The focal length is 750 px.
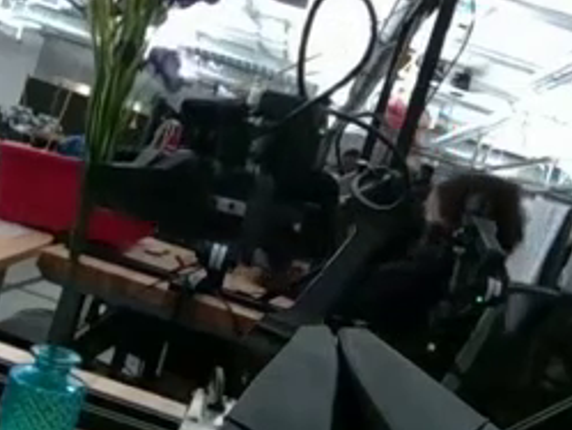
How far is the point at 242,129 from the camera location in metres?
0.588

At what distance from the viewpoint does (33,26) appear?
17.576ft

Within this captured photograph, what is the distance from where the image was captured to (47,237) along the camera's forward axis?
195.2 centimetres

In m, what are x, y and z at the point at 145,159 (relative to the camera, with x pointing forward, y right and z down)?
(0.536, -0.101, -0.039)

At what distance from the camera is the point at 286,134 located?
0.624 meters

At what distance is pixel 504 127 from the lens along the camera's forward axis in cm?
548.3

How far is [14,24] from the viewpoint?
532.3cm

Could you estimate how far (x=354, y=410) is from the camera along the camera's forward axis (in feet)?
0.288

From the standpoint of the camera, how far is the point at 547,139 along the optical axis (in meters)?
5.380

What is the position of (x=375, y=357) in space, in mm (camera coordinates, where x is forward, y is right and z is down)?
(92, 11, 18)

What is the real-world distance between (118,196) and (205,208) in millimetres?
65

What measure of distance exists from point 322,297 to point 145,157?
276mm

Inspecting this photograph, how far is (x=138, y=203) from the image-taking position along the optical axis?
1.738 feet

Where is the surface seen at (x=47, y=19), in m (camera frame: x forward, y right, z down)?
(5.367, -1.724, -1.405)

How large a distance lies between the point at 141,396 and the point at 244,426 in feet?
2.776
